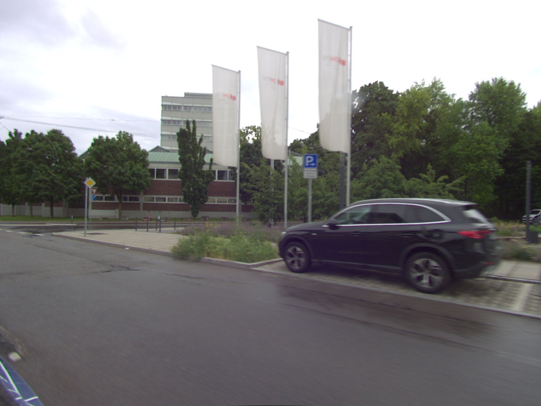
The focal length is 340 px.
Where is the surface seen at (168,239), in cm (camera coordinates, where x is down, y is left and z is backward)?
(157, 450, -1493)

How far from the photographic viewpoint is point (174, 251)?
1042 centimetres

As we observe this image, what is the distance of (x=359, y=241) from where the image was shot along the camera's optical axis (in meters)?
6.70

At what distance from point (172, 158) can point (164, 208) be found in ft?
24.5

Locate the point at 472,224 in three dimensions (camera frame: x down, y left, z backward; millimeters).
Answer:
(341, -3329, -5562)

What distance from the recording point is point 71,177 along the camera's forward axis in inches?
1889

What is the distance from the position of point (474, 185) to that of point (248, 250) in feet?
142

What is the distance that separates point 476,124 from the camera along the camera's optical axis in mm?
43274

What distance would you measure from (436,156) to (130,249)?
45.0m

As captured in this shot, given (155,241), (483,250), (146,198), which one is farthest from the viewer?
(146,198)

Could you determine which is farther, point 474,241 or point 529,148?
point 529,148

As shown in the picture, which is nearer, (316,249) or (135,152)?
(316,249)

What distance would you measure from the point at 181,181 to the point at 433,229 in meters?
46.3

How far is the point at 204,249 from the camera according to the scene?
1019 centimetres

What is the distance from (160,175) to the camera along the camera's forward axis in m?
53.9

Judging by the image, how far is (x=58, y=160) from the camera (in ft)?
157

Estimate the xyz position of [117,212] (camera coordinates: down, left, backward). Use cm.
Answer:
(140, 2179, -4819)

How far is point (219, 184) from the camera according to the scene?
163 feet

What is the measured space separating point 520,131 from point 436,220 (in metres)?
48.3

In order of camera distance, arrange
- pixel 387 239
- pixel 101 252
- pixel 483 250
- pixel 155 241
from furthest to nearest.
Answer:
pixel 155 241 > pixel 101 252 > pixel 387 239 > pixel 483 250

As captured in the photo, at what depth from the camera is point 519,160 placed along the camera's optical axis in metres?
43.9

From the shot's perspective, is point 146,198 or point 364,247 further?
point 146,198

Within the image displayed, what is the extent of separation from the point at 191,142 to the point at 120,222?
523 inches
